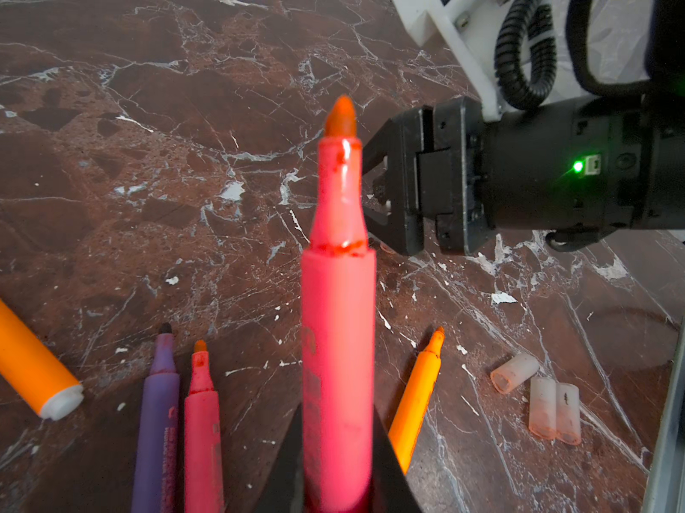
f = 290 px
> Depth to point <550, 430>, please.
0.195 m
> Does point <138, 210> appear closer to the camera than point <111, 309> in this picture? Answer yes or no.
no
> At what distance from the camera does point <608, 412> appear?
0.234 m
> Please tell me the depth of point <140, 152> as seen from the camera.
0.209 m
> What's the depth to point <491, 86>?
0.134 m
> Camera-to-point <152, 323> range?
0.158 m
